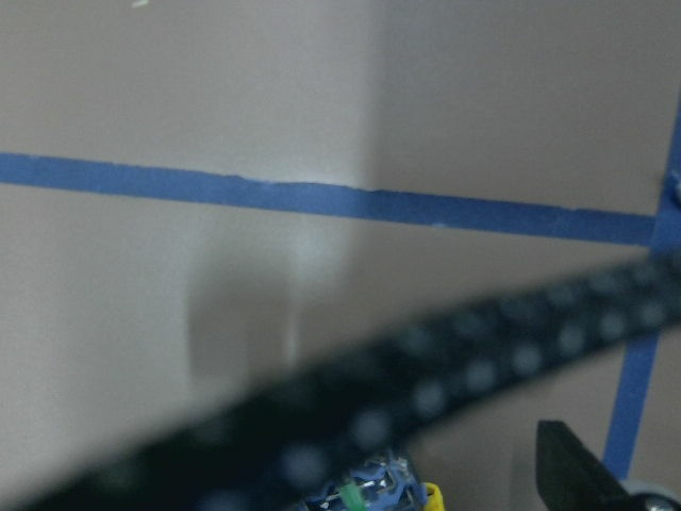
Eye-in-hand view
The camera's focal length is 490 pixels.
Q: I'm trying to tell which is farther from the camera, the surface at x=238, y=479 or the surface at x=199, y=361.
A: surface at x=199, y=361
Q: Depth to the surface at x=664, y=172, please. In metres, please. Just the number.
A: 0.152
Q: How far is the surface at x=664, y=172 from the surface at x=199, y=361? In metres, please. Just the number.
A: 0.162
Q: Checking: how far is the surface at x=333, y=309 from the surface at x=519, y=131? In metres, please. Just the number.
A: 0.081
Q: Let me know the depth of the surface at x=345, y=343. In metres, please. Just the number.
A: 0.166
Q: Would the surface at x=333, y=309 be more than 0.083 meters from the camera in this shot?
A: Yes.
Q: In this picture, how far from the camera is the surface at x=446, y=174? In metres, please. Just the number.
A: 0.155
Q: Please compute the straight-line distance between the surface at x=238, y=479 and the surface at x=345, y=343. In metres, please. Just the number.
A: 0.052
